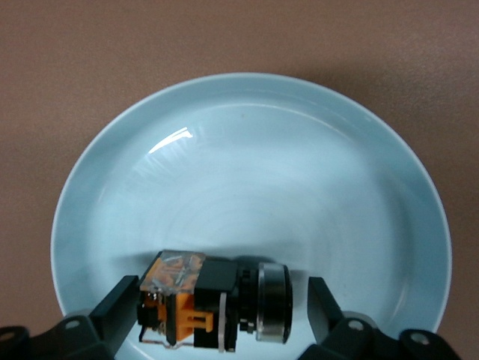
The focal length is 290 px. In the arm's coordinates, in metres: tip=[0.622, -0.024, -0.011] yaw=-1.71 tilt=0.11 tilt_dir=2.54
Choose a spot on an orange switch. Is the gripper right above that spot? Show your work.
Orange switch: pixel (213, 304)
Going straight down, the gripper lands at: (223, 293)
Error right in the image ≈ 0.001 m
Error up in the image ≈ 0.019 m (measured in the arm's xy plane; from this camera angle, the point appears below the landing spot)
Image right, in the arm's axes = (cos(yaw), sin(yaw)) = (cos(-1.71), sin(-1.71)) = (-0.139, -0.990)
Image up, in the arm's axes = (-sin(yaw), cos(yaw)) = (0.990, -0.139)
Move = error right × image right + error up × image up = 0.001 × (-0.139, -0.990) + 0.019 × (0.990, -0.139) = (0.019, -0.004) m
New position = tip + move = (0.622, -0.024) + (0.019, -0.004) = (0.641, -0.028) m
Length of the move = √(0.019² + (-0.004)²) = 0.019 m
Lined up (within 0.02 m)? 0.019 < 0.02, so yes
